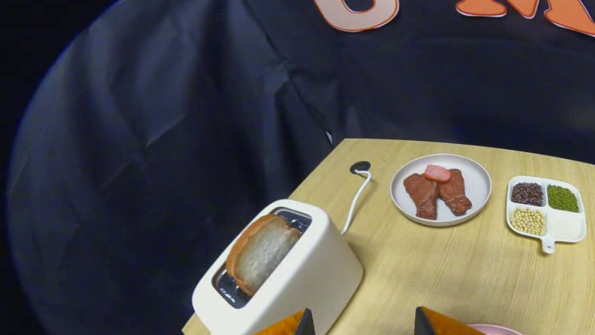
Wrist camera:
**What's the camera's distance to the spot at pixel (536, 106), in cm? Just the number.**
36.8

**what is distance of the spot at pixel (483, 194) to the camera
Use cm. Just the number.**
35.6

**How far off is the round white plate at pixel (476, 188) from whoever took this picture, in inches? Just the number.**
14.9

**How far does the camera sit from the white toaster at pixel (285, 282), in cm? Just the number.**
22.4

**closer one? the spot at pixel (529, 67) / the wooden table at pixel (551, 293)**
wooden table at pixel (551, 293)

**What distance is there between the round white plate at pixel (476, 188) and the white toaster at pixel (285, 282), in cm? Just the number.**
40.2

